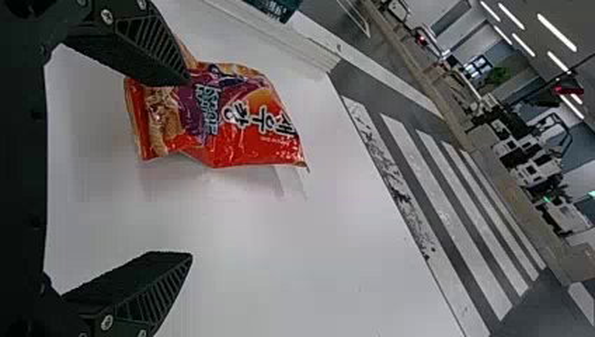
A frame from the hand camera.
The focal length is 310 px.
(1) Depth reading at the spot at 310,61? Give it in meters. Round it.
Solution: 0.7 m
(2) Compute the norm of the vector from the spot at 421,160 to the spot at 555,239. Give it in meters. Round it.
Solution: 4.8 m
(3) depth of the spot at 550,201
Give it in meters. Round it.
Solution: 7.1 m
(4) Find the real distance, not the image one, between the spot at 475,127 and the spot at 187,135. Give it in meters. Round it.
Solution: 6.9 m
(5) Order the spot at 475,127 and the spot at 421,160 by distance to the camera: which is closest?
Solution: the spot at 421,160
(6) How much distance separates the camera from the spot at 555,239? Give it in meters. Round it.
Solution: 6.1 m
